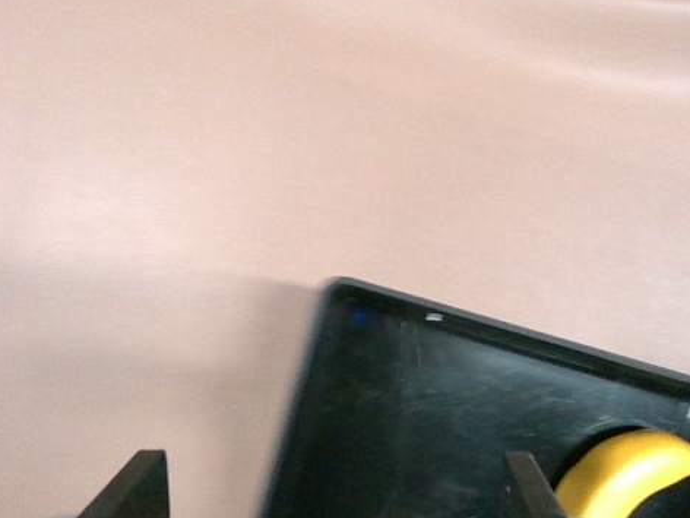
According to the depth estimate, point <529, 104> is 40.5 centimetres from the camera.
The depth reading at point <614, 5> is 40.7 centimetres.
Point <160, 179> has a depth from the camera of 41.4 centimetres.
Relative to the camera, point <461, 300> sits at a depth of 39.7 centimetres.
